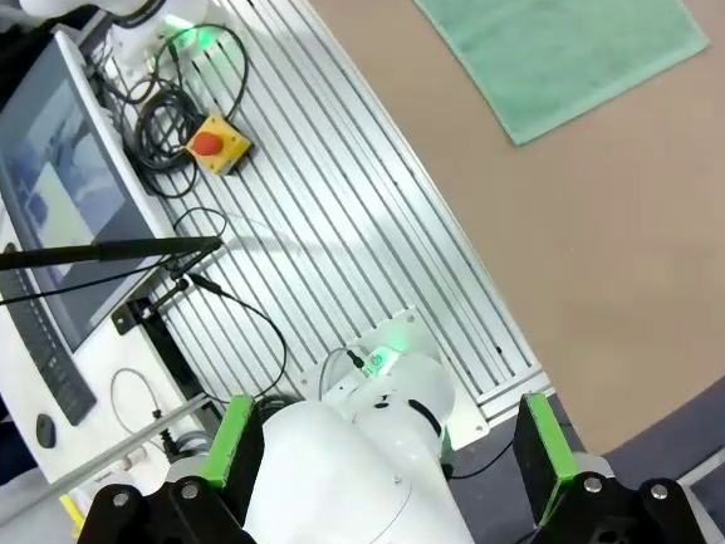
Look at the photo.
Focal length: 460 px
- Is pixel [341, 358] in front of pixel [39, 351], as seen from the camera?
- Yep.
- Assess if pixel [58, 403] is at a larger distance from the camera than pixel [616, 143].
- Yep.
- Quick one: depth of pixel [367, 152]? A rough figure will do. Reply in plain English.
- The camera is 0.70 m from pixel [367, 152].
- In this picture, how far from the camera is pixel [397, 161]? A rough figure will do. Reply in plain English.
- It's about 0.69 m away.
- Please determine how far apart pixel [397, 161] and pixel [341, 358] are. A rough figure will do. Reply in plain English.
- Straight line: 0.33 m.
- Could you work out the distance between pixel [58, 403] and pixel [616, 143]? A rough figure will do. Reply in plain English.
- My estimate is 1.16 m.
- the depth at pixel [427, 168]? A rough figure will do. Reply in plain English.
- 0.54 m from the camera.
